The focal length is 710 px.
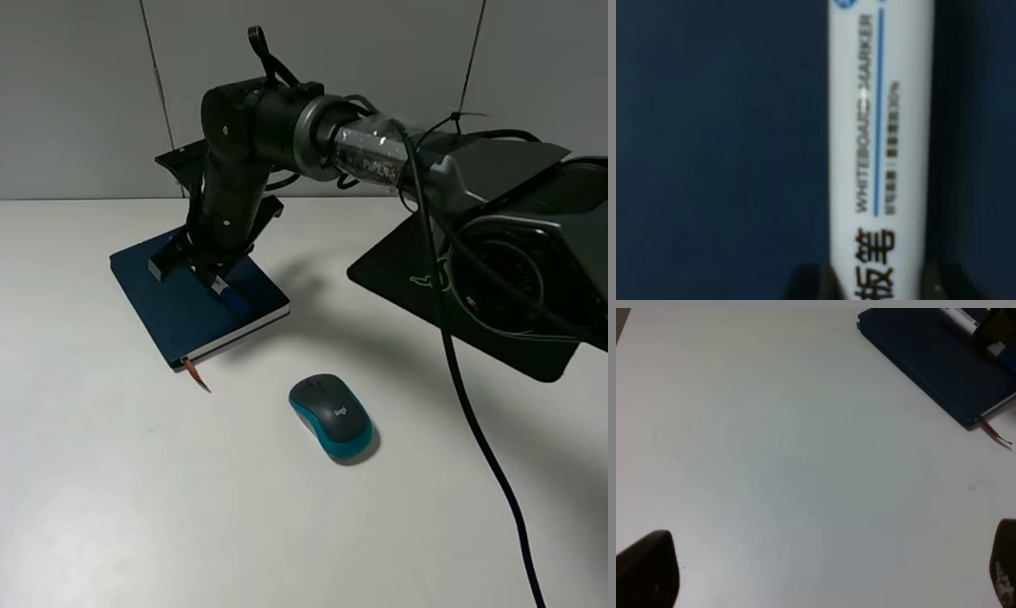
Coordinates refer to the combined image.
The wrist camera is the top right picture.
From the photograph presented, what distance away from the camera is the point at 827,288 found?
0.10m

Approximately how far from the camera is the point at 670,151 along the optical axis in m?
0.15

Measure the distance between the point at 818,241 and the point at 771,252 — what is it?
0.01 metres

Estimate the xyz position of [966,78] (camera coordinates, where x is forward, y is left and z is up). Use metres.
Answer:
(0.140, -0.030, 0.014)

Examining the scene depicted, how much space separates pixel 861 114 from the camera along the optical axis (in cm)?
10.0

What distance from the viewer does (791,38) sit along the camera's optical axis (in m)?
0.14

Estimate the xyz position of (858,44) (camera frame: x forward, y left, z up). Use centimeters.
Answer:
(9.8, -0.6, 1.5)

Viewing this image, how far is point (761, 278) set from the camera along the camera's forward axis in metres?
0.14

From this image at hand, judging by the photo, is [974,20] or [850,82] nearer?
[850,82]

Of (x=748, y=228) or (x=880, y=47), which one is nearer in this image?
(x=880, y=47)

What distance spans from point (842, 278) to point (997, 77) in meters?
0.06

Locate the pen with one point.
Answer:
(881, 89)

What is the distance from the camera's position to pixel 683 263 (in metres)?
0.15

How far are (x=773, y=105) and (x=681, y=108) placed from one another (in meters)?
0.02

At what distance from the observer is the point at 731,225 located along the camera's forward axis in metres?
0.15

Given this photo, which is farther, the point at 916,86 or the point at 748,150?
the point at 748,150

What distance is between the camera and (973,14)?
0.14 meters
